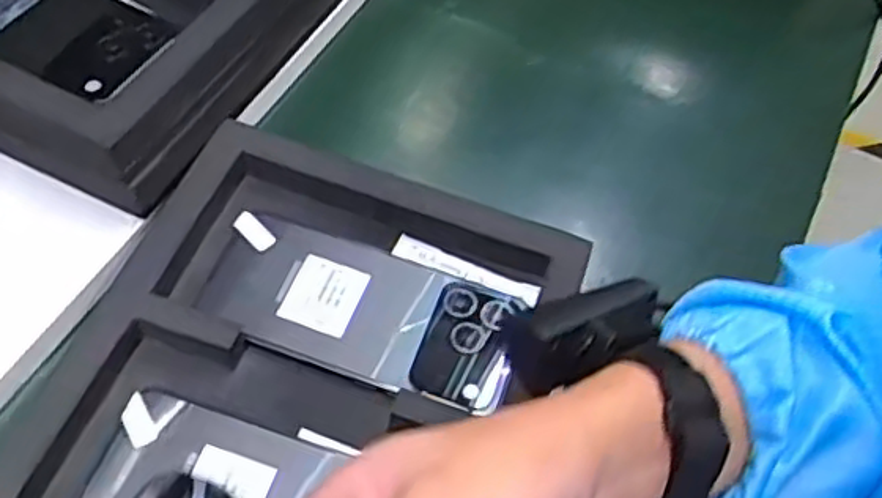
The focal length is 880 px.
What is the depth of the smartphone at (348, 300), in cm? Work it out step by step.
Opposite edges: (218, 261), (508, 373)
Actual size parallel to the image plane: about 16.2 cm
Apparent size = sqrt((508 - 218)^2 + (373 - 261)^2) = 311 px
Distance from the camera = focal length * actual size / apparent size = 880 * 16.2 / 311 = 45.8 cm
